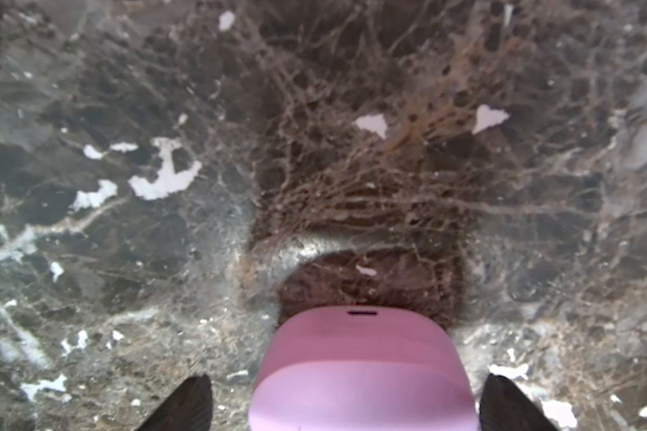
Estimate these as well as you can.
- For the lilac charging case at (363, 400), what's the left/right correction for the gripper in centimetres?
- Right by 0.6 centimeters.
